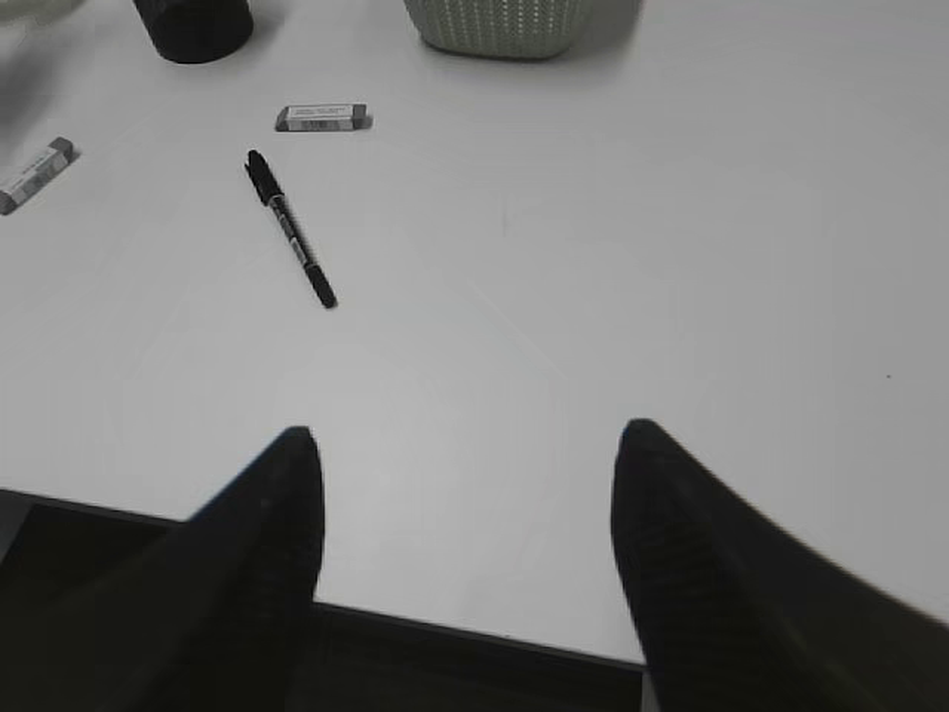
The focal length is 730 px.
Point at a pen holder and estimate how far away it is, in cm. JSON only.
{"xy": [189, 30], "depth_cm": 52.6}
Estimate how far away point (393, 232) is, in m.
0.44
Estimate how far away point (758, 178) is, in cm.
45.1
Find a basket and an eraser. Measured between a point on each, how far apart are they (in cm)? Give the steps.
Basket: at (490, 28), depth ≈ 50.1 cm
Eraser: at (318, 117), depth ≈ 49.1 cm
Offset in the image plane ≈ 13.2 cm
Depth offset = 50.1 - 49.1 = 1.0 cm
Straight-line distance = sqrt(offset in the image plane^2 + depth offset^2) = sqrt(13.2^2 + 1.0^2) = 13.2 cm
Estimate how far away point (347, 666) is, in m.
0.77
